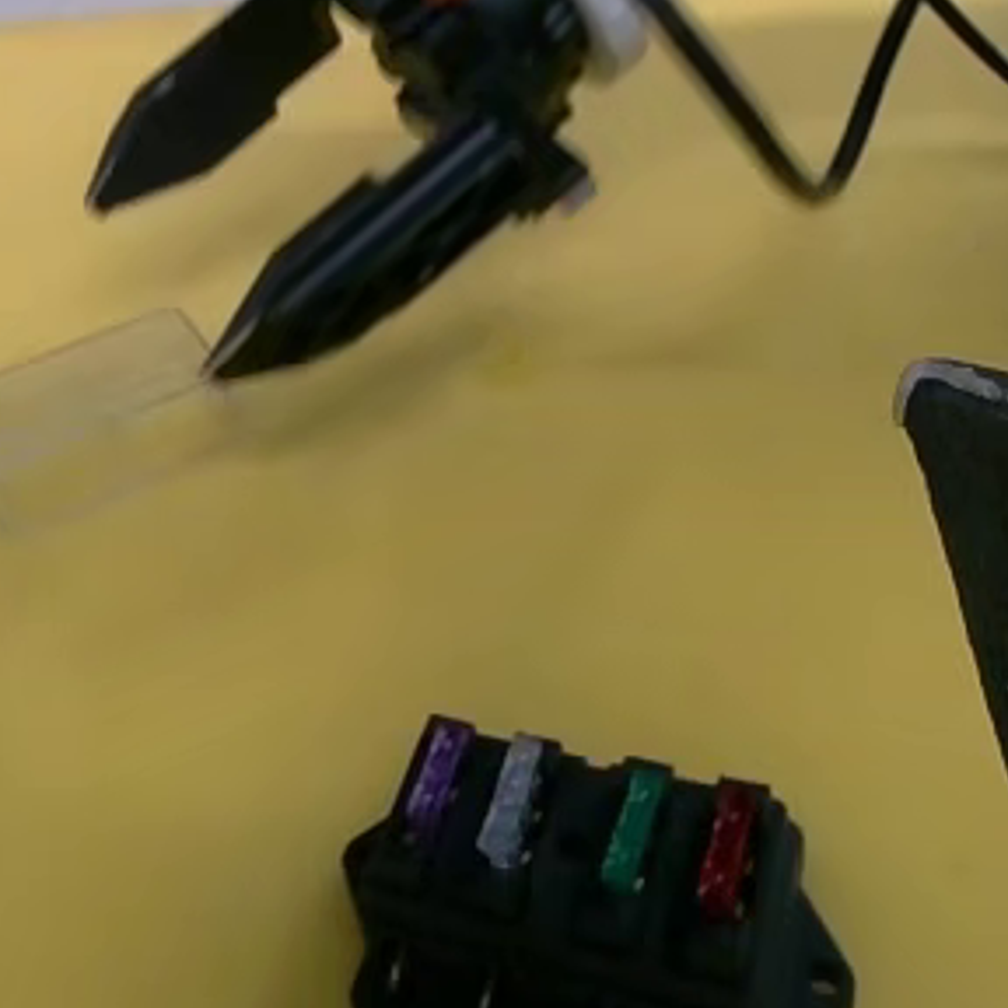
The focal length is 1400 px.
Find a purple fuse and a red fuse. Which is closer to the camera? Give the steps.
Purple fuse: at (442, 743), depth ≈ 22.2 cm
Red fuse: at (722, 869), depth ≈ 19.8 cm
Depths: 19.8 < 22.2
Answer: red fuse
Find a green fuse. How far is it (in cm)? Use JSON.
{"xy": [645, 782], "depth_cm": 21.0}
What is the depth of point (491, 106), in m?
0.28
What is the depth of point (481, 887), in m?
0.21
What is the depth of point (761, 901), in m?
0.20
